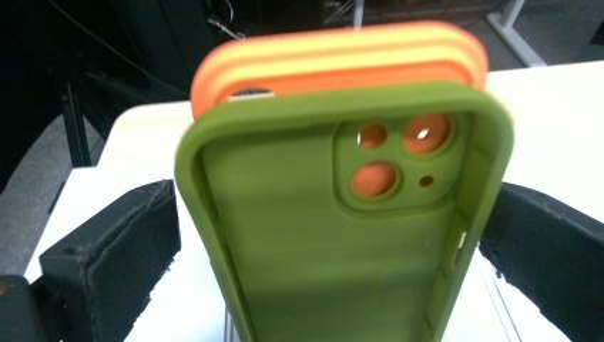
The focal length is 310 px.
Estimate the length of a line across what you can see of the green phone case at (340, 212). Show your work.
Real size ~ 7.1 cm
Edges: (192, 216), (490, 209)
Size in the image = sqrt((490 - 192)**2 + (216 - 209)**2) = 298 px
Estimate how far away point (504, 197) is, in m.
0.077
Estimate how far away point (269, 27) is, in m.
1.402
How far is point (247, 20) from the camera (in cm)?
135.7
